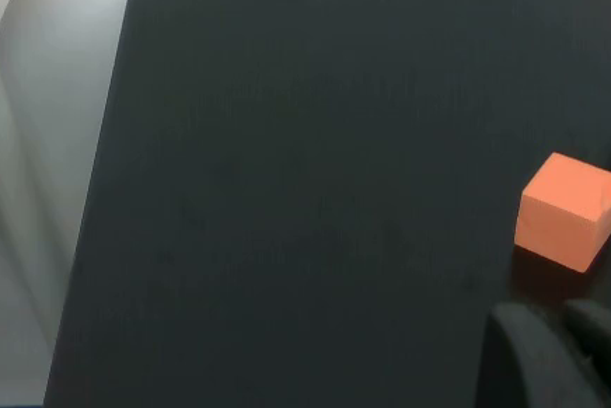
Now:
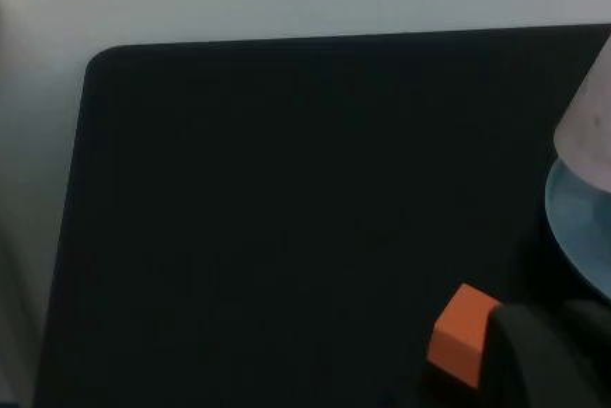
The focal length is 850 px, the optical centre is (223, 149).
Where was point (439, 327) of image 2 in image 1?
[529, 194]
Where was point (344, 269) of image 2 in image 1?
[413, 161]
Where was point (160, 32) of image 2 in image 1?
out of view
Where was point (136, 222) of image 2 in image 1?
[181, 125]
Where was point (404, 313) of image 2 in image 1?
[485, 199]
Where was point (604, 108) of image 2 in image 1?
out of view
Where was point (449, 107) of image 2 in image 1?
[523, 9]
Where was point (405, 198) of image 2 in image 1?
[480, 93]
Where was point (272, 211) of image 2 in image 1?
[330, 110]
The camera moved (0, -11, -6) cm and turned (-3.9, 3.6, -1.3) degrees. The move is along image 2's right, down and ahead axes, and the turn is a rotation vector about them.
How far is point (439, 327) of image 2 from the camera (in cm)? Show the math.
Match in image 1: (529, 194)
Lens distortion: small
Corrected for the turn = (529, 194) rotated by (3.9, -3.6, 1.3) degrees = (469, 142)
Disparity in y = 142 − 327 = -185 px
Pixels from centre = 142 − 149 = -7 px
Depth = (focal length × move down − pixels from centre × move ahead) / disparity = (850 × (-11) − (-7) × (-6)) / (-185) = (-9350 − 42) / (-185) = -9392 / (-185) = 50.8 cm
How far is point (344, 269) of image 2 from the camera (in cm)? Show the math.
Match in image 1: (413, 161)
Lens distortion: small
Corrected for the turn = (413, 161) rotated by (3.9, -3.6, 1.3) degrees = (358, 107)
Disparity in y = 107 − 269 = -162 px
Pixels from centre = 107 − 149 = -42 px
Depth = (focal length × move down − pixels from centre × move ahead) / disparity = (850 × (-11) − (-42) × (-6)) / (-162) = (-9350 − 252) / (-162) = -9602 / (-162) = 59.3 cm
